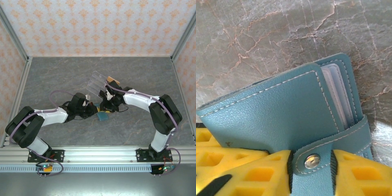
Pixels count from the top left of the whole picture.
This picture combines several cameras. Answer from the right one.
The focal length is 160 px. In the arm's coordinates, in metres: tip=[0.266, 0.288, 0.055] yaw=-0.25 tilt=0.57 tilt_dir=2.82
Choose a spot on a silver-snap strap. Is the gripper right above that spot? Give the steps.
Silver-snap strap: pixel (315, 157)
Spot straight below the gripper: (313, 156)
Offset right in the image ≈ 0.002 m
Offset up in the image ≈ 0.003 m
Image right, in the arm's axes = (cos(yaw), sin(yaw)) = (cos(-0.25), sin(-0.25)) = (0.969, -0.247)
Image up, in the arm's axes = (-sin(yaw), cos(yaw)) = (0.247, 0.969)
Move = offset right × image right + offset up × image up = 0.002 × (0.969, -0.247) + 0.003 × (0.247, 0.969) = (0.003, 0.002) m
Goal = tip + move = (0.266, 0.288) + (0.003, 0.002) = (0.269, 0.290) m
Length of the move = √(0.003² + 0.002²) = 0.004 m
Lined up (within 0.02 m)? 0.004 < 0.02, so yes
